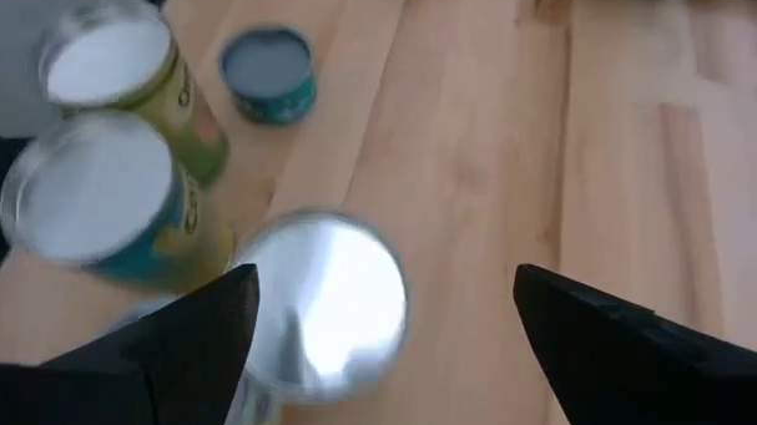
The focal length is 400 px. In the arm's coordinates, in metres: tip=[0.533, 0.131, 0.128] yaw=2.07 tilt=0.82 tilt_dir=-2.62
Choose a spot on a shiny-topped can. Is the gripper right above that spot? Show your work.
Shiny-topped can: pixel (331, 325)
Spot straight below the gripper: (387, 307)
Gap right in the image ≈ -0.019 m
Gap up in the image ≈ -0.006 m
Image right, in the arm's axes = (cos(yaw), sin(yaw)) = (cos(2.07), sin(2.07)) = (-0.479, 0.878)
Image up, in the arm's axes = (-sin(yaw), cos(yaw)) = (-0.878, -0.479)
Move = gap right × image right + gap up × image up = -0.019 × (-0.479, 0.878) + (-0.006) × (-0.878, -0.479) = (0.014, -0.014) m
Target = tip + move = (0.533, 0.131) + (0.014, -0.014) = (0.547, 0.117) m
Length of the move = √(0.014² + (-0.014)²) = 0.01980 m
Lined up (within 0.02 m)? 0.01980 < 0.02, so yes
